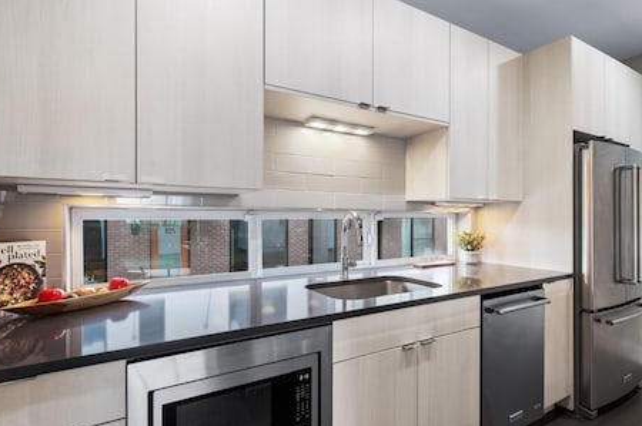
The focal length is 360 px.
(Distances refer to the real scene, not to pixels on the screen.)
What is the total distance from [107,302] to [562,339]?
8.43ft

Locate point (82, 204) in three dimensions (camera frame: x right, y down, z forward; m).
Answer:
(-1.02, -0.04, 1.48)

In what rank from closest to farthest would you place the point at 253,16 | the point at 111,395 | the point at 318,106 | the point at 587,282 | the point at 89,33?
the point at 111,395, the point at 89,33, the point at 253,16, the point at 318,106, the point at 587,282

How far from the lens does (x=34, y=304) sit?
1.16 meters

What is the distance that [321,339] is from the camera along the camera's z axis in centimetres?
133

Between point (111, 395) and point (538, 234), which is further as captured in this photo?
point (538, 234)

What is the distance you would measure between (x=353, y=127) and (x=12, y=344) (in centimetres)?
185

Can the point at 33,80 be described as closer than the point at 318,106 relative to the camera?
Yes

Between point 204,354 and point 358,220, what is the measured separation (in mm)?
1179

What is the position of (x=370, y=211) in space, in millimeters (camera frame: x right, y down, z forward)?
(315, -12, 2433)

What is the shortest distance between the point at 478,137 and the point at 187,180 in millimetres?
1882

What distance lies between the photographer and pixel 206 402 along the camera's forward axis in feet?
3.64

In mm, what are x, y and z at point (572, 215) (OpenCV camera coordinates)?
(1596, 16, 2419)

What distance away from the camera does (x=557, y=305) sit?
232 centimetres

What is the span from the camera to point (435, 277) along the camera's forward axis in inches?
88.8

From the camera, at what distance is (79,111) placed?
1152mm

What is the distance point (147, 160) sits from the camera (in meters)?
1.28

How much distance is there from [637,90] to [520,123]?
121 centimetres

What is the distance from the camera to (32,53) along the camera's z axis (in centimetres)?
108

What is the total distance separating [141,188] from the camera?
4.60 ft

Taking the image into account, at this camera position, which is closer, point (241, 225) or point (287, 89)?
point (287, 89)

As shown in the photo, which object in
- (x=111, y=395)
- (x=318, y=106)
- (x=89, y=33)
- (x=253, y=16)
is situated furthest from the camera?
(x=318, y=106)

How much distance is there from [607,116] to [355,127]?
1.89 meters
